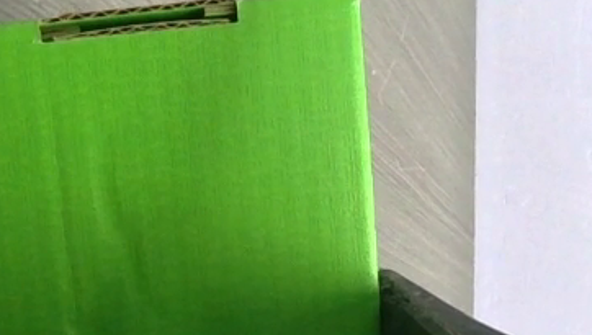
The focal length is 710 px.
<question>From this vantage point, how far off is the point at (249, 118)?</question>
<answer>4.9 inches</answer>
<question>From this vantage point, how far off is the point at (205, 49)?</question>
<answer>4.8 inches</answer>
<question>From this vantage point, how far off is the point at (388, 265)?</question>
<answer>16.9 inches</answer>
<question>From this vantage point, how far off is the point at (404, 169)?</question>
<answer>18.5 inches</answer>
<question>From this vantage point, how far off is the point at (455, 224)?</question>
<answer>24.0 inches</answer>
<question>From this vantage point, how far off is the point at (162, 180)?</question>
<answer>4.8 inches</answer>
